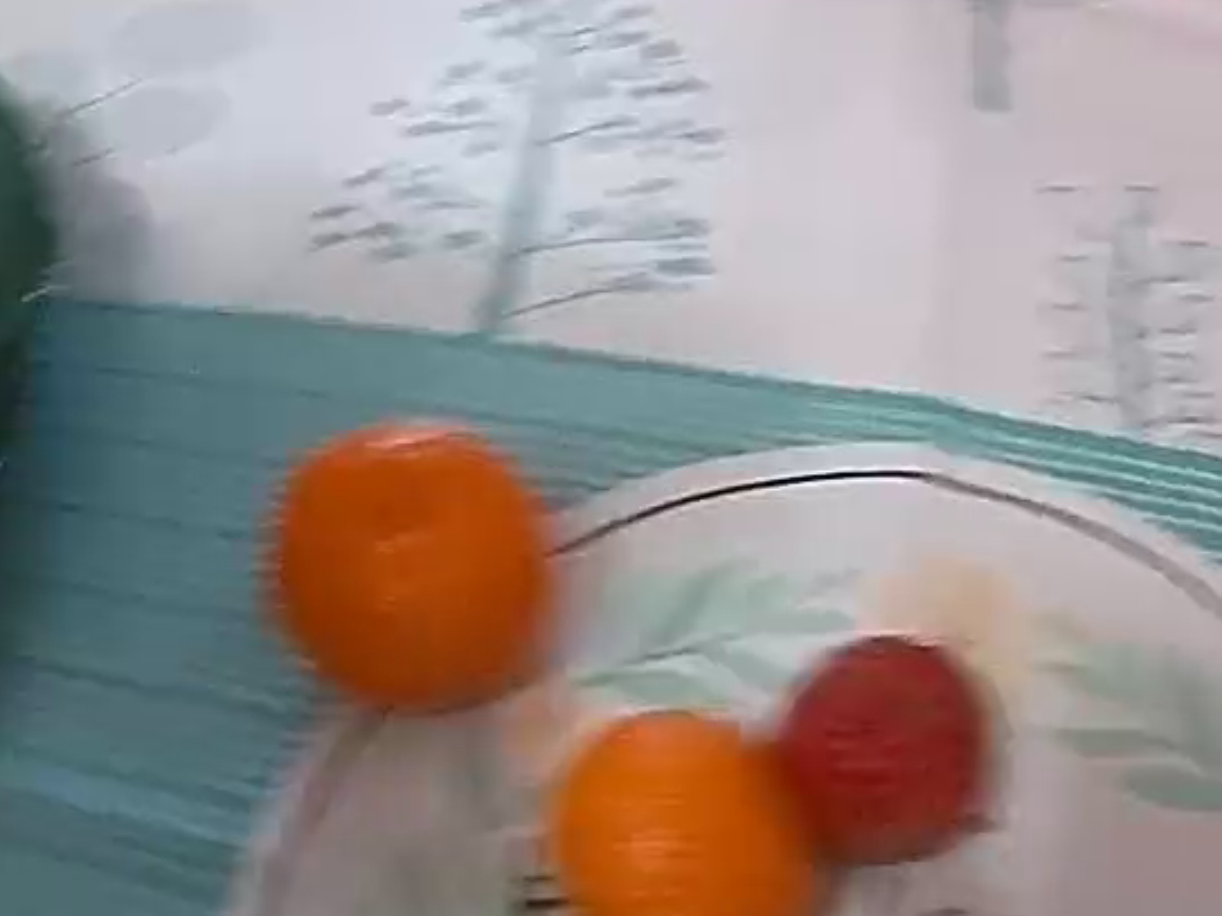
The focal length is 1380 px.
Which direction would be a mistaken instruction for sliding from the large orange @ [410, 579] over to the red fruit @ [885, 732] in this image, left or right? Left.
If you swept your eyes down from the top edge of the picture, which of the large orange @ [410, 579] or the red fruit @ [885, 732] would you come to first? The large orange.
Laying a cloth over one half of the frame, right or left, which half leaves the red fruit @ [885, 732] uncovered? Left.
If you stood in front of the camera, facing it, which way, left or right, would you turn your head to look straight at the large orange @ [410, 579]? Right.
